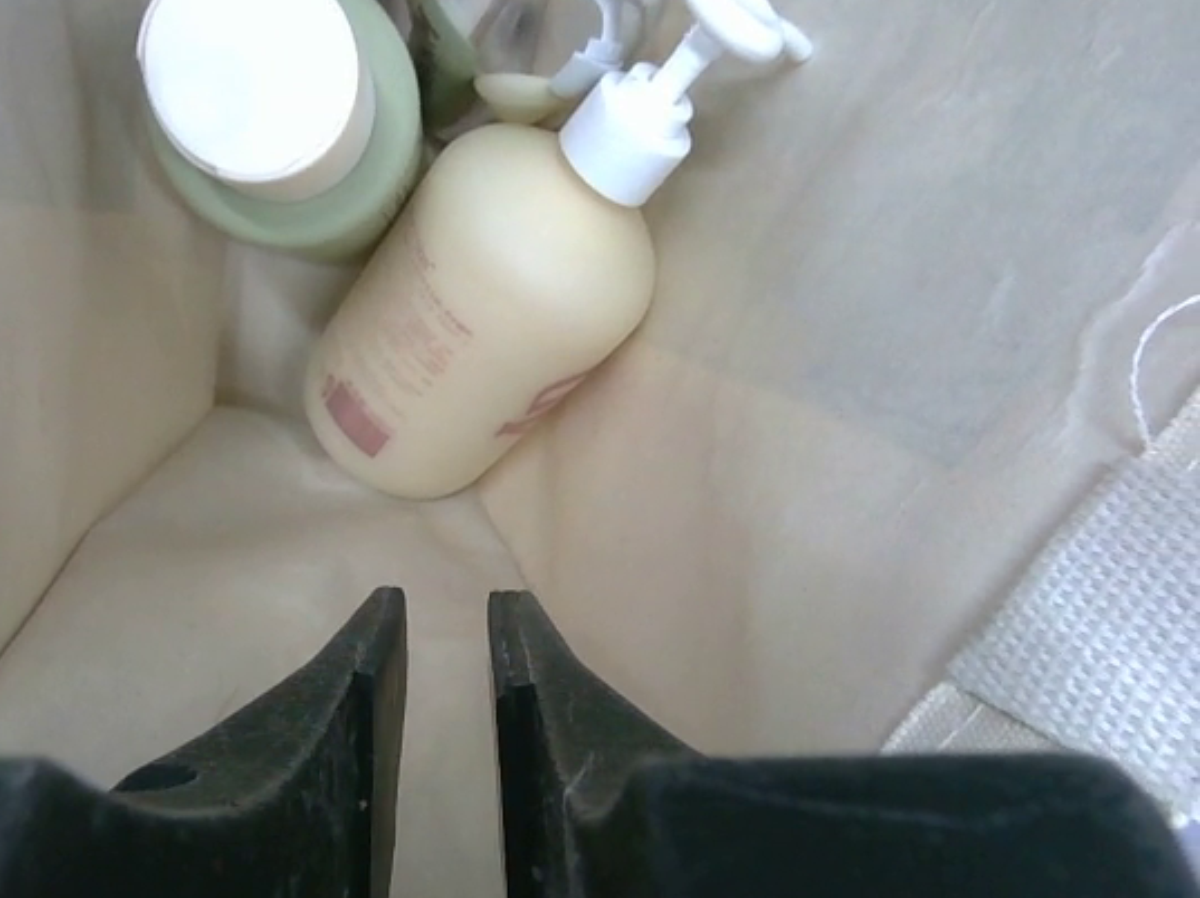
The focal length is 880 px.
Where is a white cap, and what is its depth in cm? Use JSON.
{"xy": [249, 54], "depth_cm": 18.8}
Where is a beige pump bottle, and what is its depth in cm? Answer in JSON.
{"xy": [508, 282], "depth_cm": 24.7}
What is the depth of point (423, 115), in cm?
25.0
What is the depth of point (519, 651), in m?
0.11
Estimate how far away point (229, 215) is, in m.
0.21
